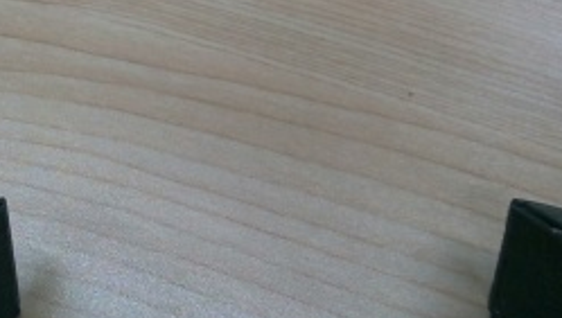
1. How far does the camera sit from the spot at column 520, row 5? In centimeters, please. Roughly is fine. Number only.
14
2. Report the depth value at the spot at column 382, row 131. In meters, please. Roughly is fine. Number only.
0.12
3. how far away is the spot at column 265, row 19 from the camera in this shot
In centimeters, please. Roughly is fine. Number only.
13
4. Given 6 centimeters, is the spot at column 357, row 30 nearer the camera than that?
no
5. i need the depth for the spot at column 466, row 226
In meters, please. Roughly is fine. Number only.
0.11
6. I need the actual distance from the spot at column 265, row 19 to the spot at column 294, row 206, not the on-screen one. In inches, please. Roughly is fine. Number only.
2
